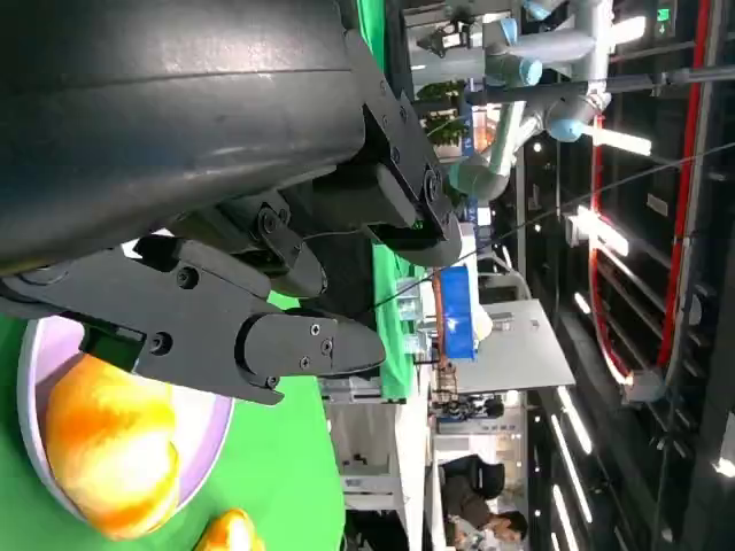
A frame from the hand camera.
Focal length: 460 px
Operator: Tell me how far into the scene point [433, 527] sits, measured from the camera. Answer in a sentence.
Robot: Point [433, 527] sits 2193 mm from the camera.
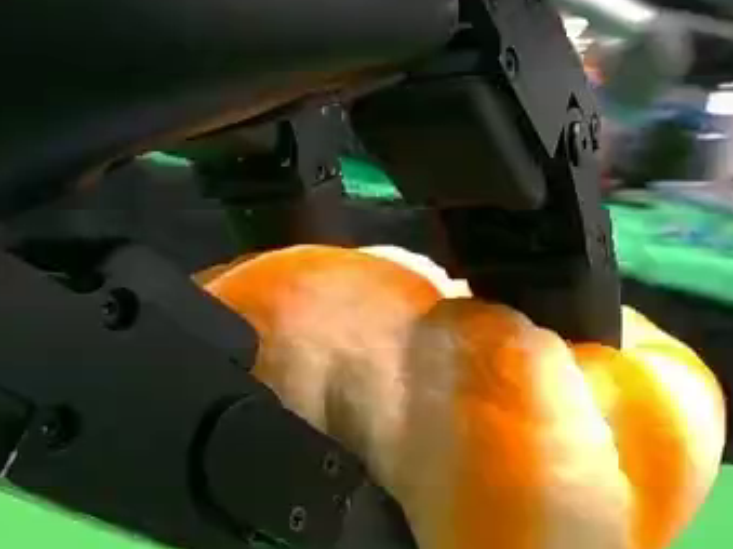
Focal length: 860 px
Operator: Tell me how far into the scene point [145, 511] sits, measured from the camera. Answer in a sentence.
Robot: Point [145, 511] sits 92 mm from the camera.
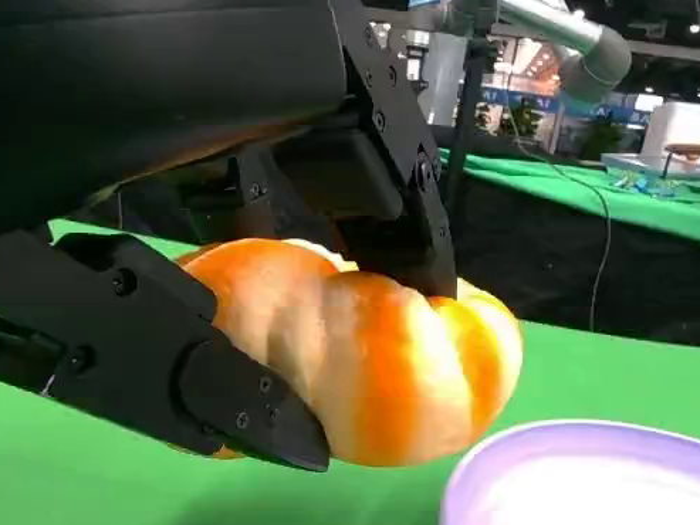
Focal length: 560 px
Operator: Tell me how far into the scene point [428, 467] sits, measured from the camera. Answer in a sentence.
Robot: Point [428, 467] sits 252 mm from the camera.
